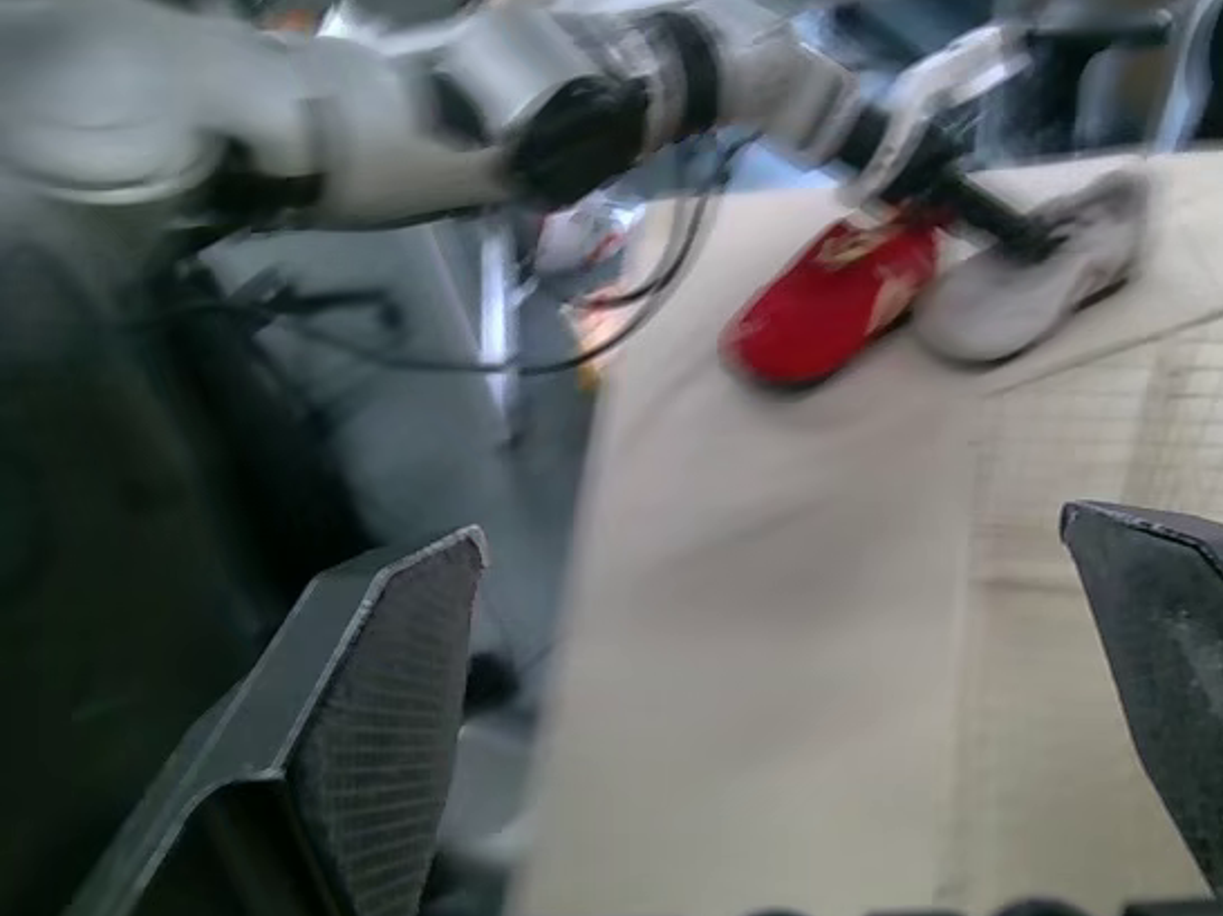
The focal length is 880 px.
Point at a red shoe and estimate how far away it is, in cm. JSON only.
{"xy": [854, 285], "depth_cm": 50.9}
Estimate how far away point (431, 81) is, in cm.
34.4
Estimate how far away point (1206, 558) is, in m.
0.076
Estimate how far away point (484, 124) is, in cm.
35.1
